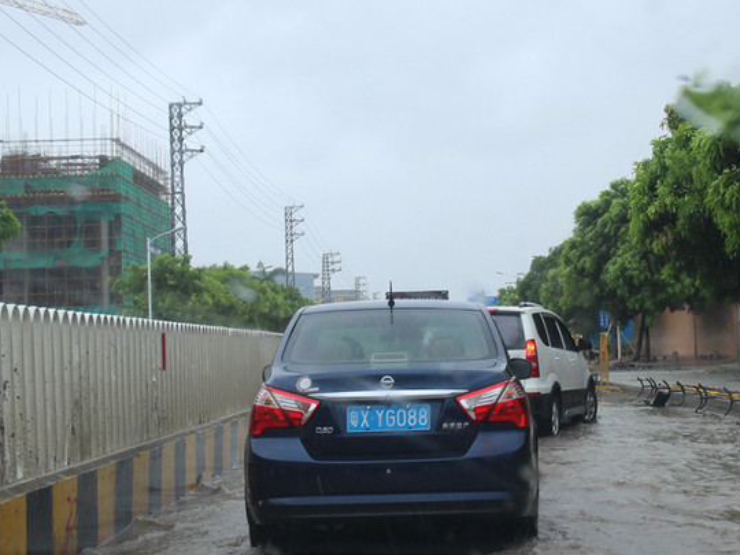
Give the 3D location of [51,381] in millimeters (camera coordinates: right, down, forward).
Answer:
(-1923, 634, 7154)

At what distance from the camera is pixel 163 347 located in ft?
34.1

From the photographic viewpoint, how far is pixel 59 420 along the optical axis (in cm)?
724

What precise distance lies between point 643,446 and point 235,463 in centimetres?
456

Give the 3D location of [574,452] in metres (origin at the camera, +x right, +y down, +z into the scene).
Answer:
(2.17, 1.86, 11.96)

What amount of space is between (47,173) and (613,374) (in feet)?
145

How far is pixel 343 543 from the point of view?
665 cm

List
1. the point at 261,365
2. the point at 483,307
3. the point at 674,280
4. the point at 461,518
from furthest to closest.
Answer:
the point at 674,280 → the point at 261,365 → the point at 483,307 → the point at 461,518

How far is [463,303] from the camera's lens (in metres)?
6.96

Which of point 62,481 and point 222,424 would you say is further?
point 222,424

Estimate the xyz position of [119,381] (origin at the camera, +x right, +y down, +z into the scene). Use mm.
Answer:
(-1861, 782, 8776)

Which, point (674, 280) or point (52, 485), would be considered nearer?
point (52, 485)

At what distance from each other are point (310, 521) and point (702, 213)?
2468 centimetres

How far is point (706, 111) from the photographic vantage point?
2.52 m

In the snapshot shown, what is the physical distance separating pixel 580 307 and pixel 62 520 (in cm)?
5518

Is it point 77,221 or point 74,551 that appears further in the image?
point 77,221

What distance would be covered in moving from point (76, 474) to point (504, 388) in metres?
2.60

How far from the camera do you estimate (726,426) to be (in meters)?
15.9

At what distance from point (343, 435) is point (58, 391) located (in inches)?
88.0

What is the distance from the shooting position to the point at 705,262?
31.8 meters

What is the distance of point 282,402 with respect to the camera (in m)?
6.07

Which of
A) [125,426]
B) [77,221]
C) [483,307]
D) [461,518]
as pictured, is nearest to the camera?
[461,518]

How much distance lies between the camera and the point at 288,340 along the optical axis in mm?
6651
